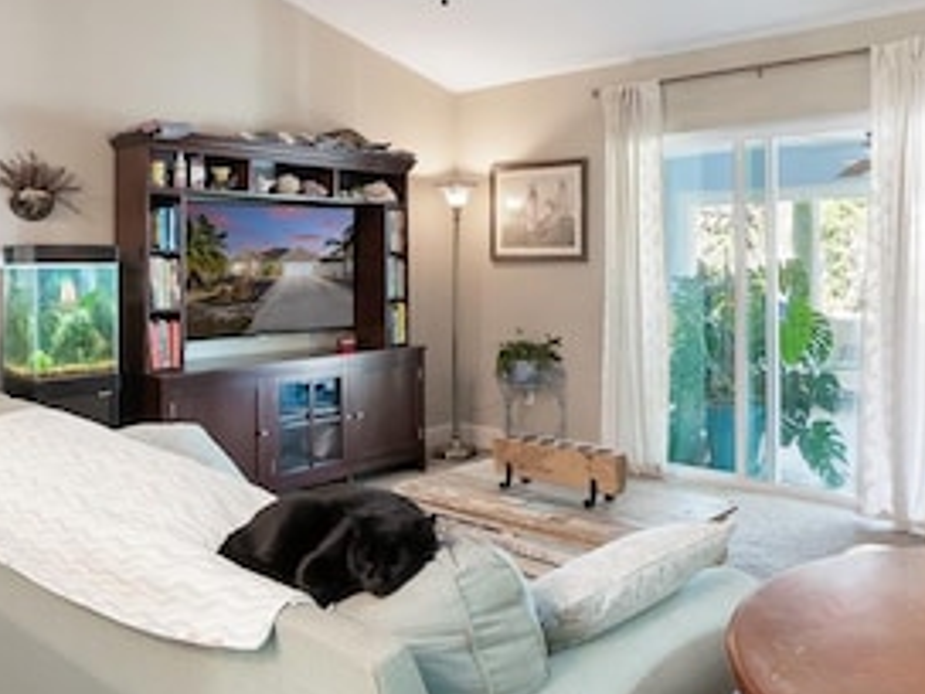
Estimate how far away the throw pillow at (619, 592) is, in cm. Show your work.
Opposite edges: (539, 620), (733, 529)
True size: about 39.3 cm
Size in the image = sqrt((733 - 539)^2 + (620 - 529)^2) = 214 px
Focal length: about 860 px
Depth = focal length * true size / size in the image = 860 * 39.3 / 214 = 157.9 cm
